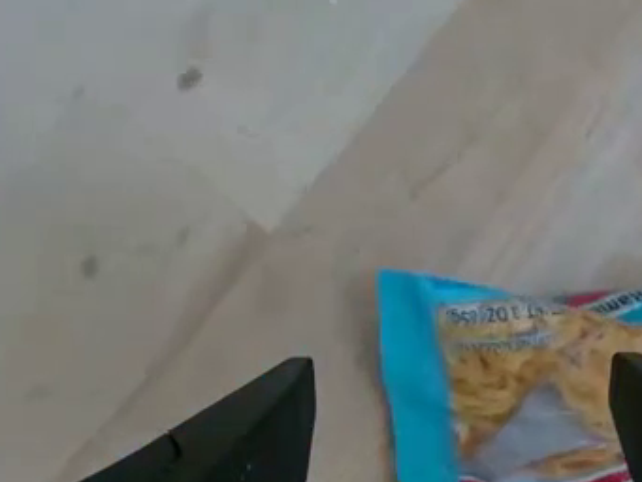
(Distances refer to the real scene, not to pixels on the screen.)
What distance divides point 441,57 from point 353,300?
0.232ft

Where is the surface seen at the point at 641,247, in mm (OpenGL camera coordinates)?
(110, -2, -197)

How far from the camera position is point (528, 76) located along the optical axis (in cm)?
17.8

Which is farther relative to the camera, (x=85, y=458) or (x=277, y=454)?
(x=85, y=458)

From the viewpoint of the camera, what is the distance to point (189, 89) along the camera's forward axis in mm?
144

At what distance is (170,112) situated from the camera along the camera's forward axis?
14.2 centimetres

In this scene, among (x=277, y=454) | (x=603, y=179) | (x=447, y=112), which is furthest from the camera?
(x=603, y=179)

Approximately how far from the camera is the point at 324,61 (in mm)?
155

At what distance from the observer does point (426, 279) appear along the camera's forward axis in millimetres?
141

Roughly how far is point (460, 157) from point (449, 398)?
0.067 m

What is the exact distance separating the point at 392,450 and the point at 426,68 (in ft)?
0.344

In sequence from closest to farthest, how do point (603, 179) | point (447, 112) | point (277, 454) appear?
1. point (277, 454)
2. point (447, 112)
3. point (603, 179)

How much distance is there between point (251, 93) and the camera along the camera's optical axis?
5.85 inches

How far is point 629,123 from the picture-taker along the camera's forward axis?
19.4 cm

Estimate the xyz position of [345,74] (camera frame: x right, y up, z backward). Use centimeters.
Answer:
(0.7, 4.2, -15.7)

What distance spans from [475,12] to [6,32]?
0.115 metres

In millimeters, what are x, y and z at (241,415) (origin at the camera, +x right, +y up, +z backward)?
(-10, -23, -81)

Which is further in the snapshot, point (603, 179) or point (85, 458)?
point (603, 179)

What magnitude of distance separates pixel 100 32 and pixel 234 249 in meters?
0.054

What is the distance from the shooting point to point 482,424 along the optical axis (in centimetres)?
14.5

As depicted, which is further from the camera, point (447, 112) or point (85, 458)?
point (447, 112)

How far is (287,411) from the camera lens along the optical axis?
0.089m
